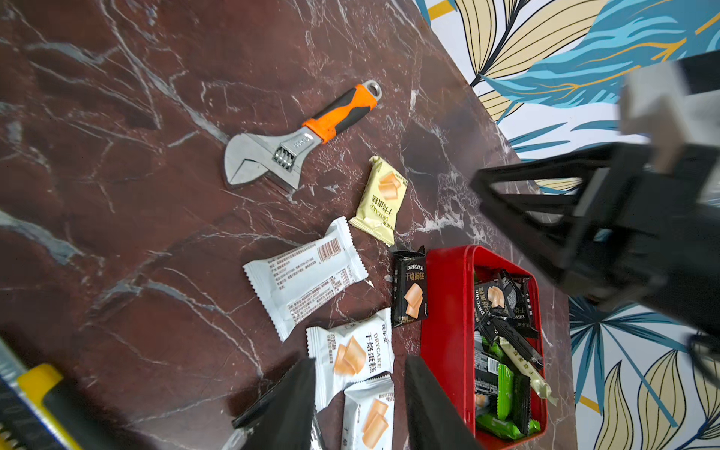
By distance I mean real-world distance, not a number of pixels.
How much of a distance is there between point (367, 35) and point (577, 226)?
299 millimetres

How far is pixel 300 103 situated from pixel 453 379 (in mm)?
282

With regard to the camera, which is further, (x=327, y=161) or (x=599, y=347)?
(x=599, y=347)

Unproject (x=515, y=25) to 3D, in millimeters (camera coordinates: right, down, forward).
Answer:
(253, -301, 408)

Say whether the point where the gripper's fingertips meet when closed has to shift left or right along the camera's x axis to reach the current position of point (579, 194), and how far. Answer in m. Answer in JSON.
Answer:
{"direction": "right", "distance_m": 0.123}

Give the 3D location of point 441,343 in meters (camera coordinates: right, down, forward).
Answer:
(0.085, 0.115, 0.259)

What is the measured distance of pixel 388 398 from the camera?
22.4 centimetres

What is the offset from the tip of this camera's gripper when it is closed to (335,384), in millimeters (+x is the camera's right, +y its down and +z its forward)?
(-18, 65, 99)

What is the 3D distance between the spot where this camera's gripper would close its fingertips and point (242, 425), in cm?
11.4

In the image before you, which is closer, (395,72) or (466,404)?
(466,404)

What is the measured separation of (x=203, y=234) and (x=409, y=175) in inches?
9.16

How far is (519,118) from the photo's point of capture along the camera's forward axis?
1.767 ft

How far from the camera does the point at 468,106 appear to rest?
1.497 feet

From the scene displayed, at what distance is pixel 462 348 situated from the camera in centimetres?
24.1

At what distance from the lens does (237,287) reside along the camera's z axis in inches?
6.93

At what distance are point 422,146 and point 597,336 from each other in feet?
2.21

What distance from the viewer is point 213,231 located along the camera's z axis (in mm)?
172

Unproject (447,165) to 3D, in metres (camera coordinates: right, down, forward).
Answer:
(0.132, -0.081, 0.377)

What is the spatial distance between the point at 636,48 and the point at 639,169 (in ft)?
1.52

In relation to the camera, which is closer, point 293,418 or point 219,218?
point 293,418

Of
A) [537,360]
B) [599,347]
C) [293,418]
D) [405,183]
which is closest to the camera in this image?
[293,418]

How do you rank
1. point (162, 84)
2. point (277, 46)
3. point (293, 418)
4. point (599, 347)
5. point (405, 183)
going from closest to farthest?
1. point (293, 418)
2. point (162, 84)
3. point (277, 46)
4. point (405, 183)
5. point (599, 347)

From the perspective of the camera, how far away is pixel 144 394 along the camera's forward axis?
5.45 inches

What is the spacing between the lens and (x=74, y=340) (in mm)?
126

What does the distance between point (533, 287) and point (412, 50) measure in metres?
0.37

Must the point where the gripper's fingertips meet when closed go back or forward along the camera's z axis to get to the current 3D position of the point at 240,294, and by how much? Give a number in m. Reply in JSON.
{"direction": "forward", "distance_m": 0.081}

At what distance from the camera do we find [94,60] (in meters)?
0.15
